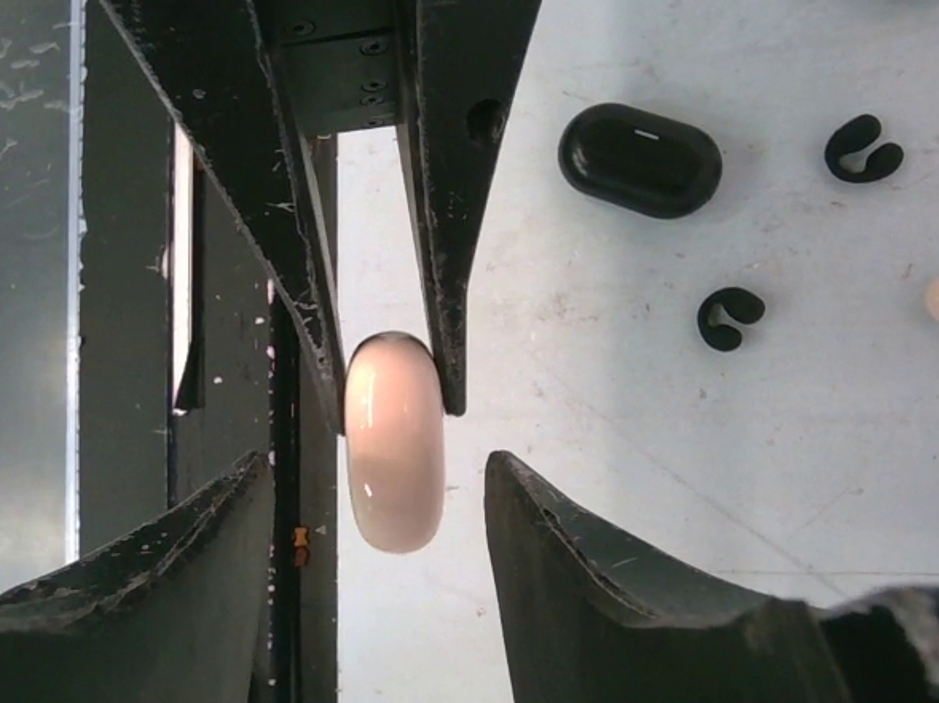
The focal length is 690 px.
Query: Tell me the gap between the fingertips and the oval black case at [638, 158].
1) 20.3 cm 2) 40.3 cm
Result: 1)
